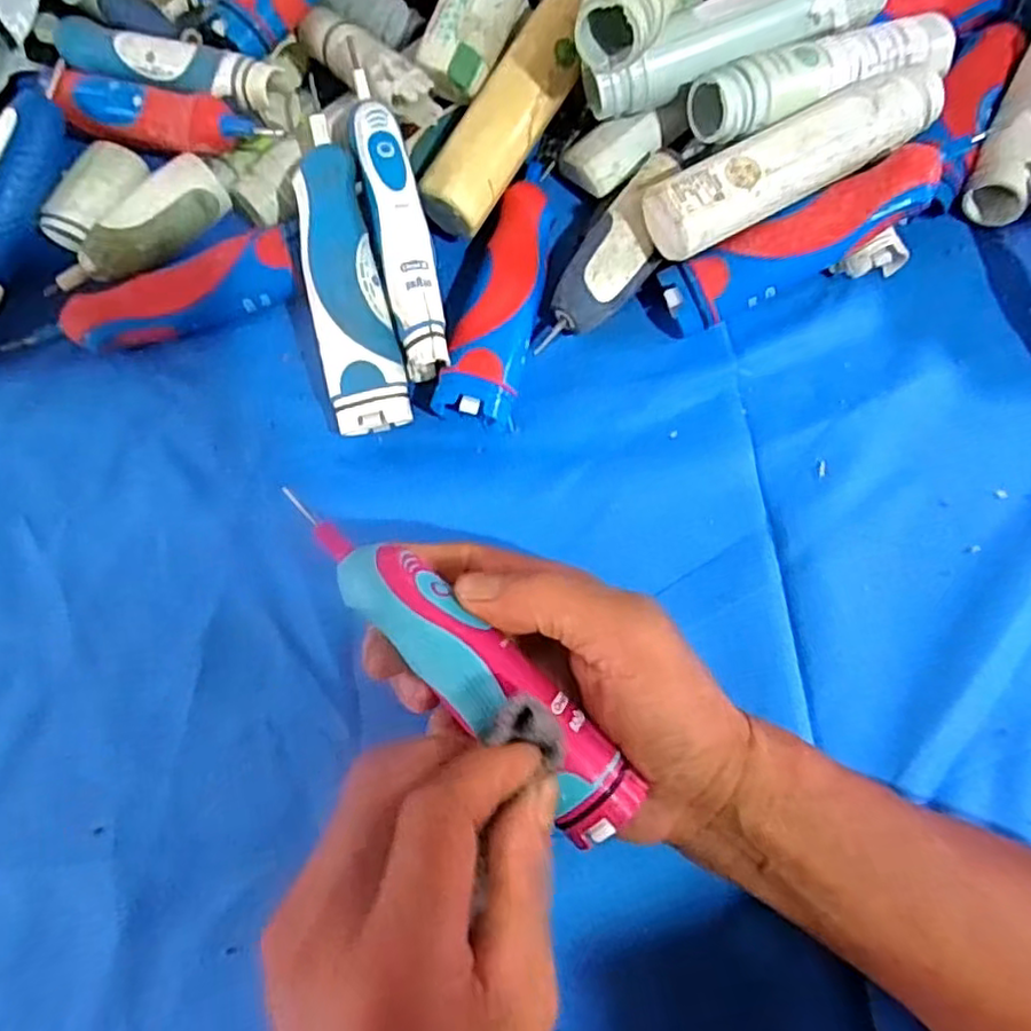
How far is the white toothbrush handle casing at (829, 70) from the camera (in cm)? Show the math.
Edges: (687, 119), (955, 32)
True size ≈ 13.4 cm
Apparent size = √((955 - 687)² + (119 - 32)²) = 282 px
Focal length ≈ 750 px
Depth = focal length × true size / apparent size = 750 × 13.4 / 282 = 35.6 cm
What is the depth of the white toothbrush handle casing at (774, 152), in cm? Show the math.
Edges: (647, 232), (944, 82)
True size ≈ 15.2 cm
Apparent size = √((944 - 647)² + (232 - 82)²) = 333 px
Depth = focal length × true size / apparent size = 750 × 15.2 / 333 = 34.2 cm
